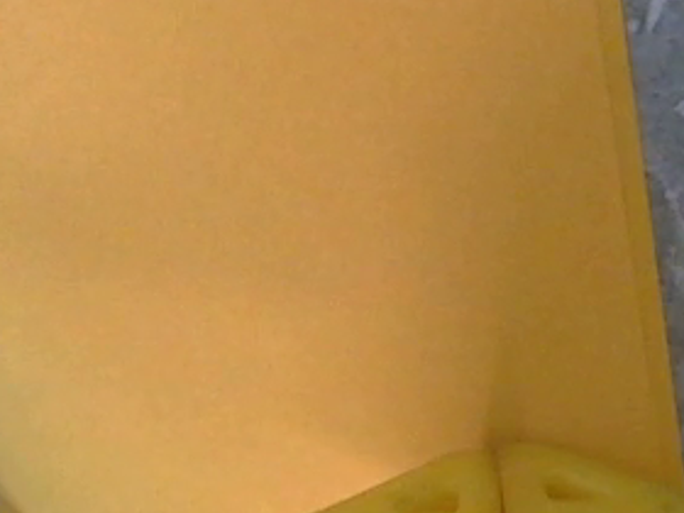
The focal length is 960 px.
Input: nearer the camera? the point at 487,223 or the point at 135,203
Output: point at 487,223
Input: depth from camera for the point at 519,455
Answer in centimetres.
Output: 8.8
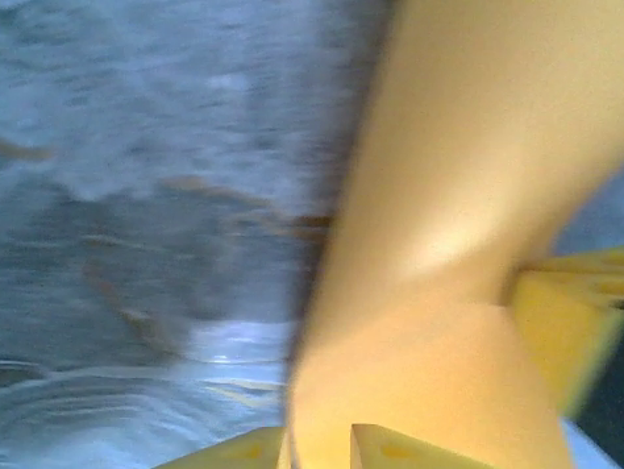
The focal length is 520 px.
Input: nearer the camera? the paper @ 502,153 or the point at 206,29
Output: point at 206,29
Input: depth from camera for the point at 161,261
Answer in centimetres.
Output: 9.0
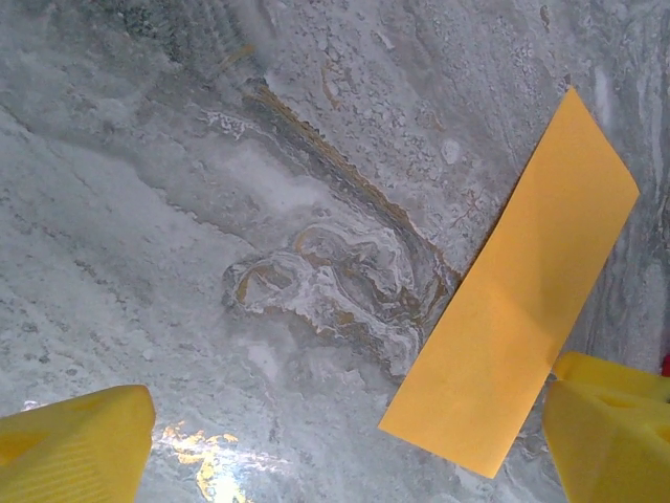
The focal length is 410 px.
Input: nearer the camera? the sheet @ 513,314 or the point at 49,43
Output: point at 49,43
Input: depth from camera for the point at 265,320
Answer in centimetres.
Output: 15.0
